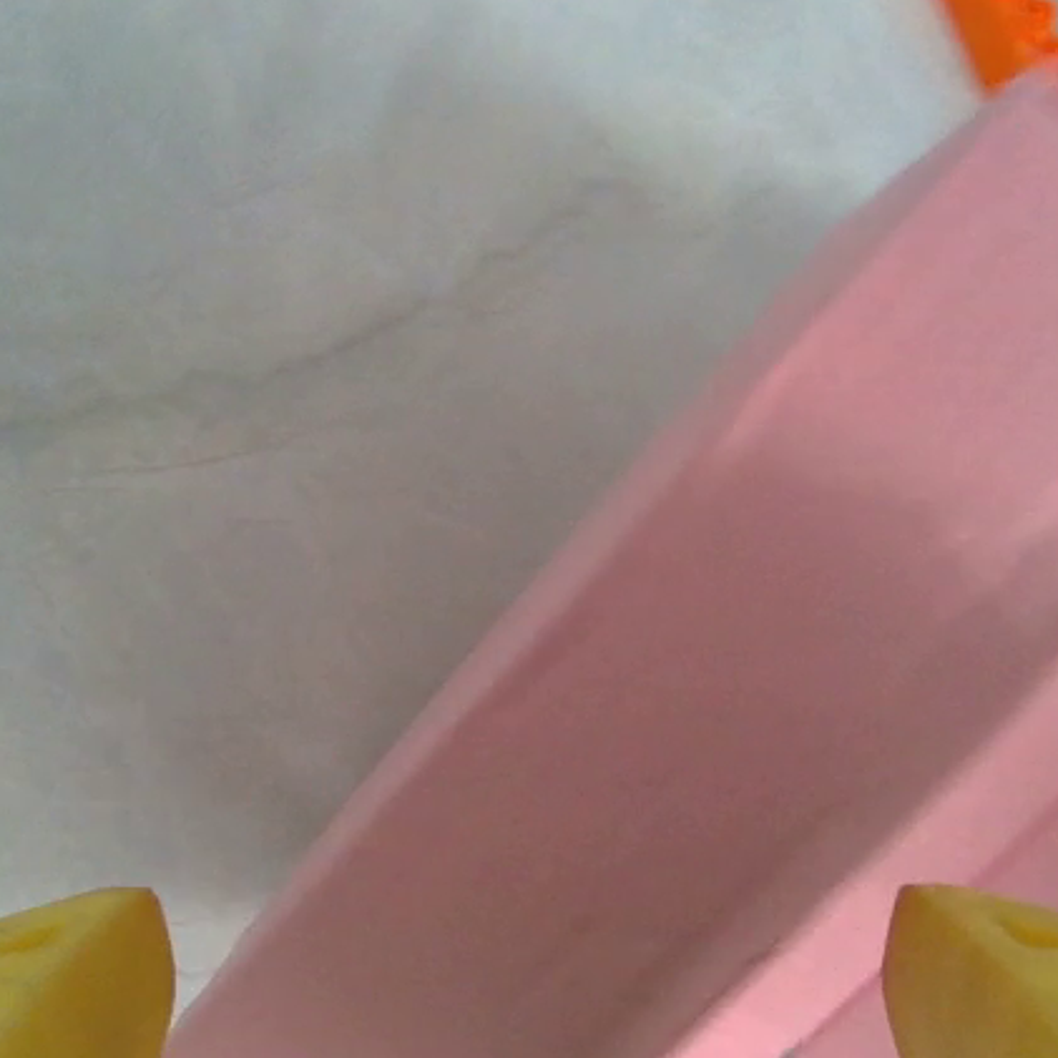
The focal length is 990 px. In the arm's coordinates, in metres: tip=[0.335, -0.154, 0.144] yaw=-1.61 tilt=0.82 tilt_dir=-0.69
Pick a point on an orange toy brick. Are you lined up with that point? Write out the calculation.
Orange toy brick: pixel (1003, 18)
Going straight down, the gripper lands at: (185, 837)
Offset right in the picture ≈ 0.267 m
Offset up in the picture ≈ 0.273 m
Picture right, in the arm's axes = (cos(yaw), sin(yaw)) = (cos(-1.61), sin(-1.61)) = (-0.039, -0.999)
Picture up, in the arm's axes = (-sin(yaw), cos(yaw)) = (0.999, -0.039)
Move = offset right · picture right + offset up · picture up = 0.267 · (-0.039, -0.999) + 0.273 · (0.999, -0.039) = (0.262, -0.277) m
New position = tip + move = (0.335, -0.154) + (0.262, -0.277) = (0.597, -0.431) m
Distance to move = √(0.262² + (-0.277)²) = 0.381 m
Lined up (within 0.02 m)? 0.381 ≥ 0.02, so no
